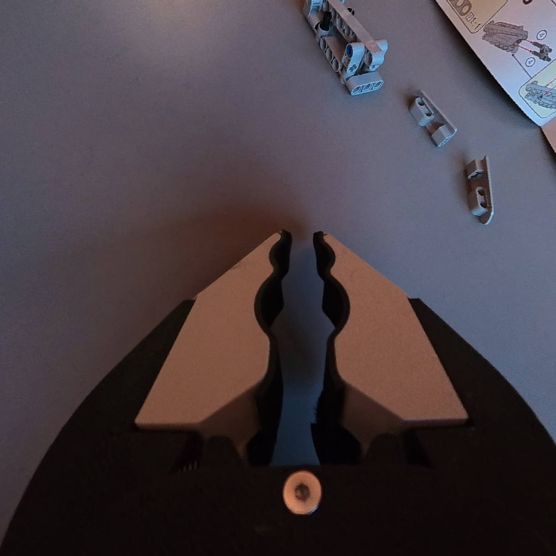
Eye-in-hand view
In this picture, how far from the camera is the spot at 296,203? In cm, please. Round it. 16 cm.
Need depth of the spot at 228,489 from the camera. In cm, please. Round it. 5 cm.
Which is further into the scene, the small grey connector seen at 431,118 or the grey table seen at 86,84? The small grey connector.
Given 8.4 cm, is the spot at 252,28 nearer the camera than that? Nope.
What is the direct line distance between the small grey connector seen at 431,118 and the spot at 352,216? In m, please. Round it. 0.09 m.
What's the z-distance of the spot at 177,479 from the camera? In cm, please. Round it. 5 cm.
